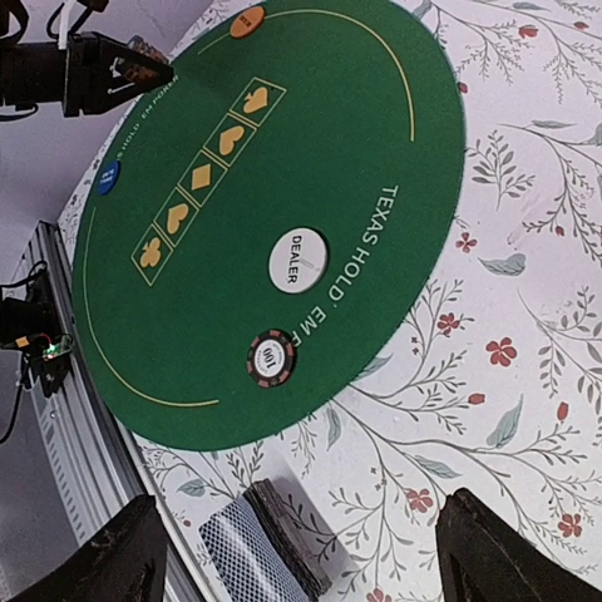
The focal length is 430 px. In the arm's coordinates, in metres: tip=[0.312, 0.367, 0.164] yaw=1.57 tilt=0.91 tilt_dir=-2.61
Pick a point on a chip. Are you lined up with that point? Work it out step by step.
Chip: pixel (272, 351)
Where the gripper would land, going straight down: (451, 460)
Error right in the image ≈ -0.117 m
Error up in the image ≈ 0.077 m
Image right, in the arm's axes = (cos(yaw), sin(yaw)) = (cos(1.57), sin(1.57)) = (0.001, 1.000)
Image up, in the arm's axes = (-sin(yaw), cos(yaw)) = (-1.000, 0.001)
Move = error right * image right + error up * image up = -0.117 * (0.001, 1.000) + 0.077 * (-1.000, 0.001) = (-0.077, -0.117) m
Target = tip + move = (0.312, 0.367) + (-0.077, -0.117) = (0.235, 0.250) m
Length of the move = sqrt((-0.077)^2 + (-0.117)^2) = 0.140 m
Lined up (within 0.02 m)? 0.140 >= 0.02, so no
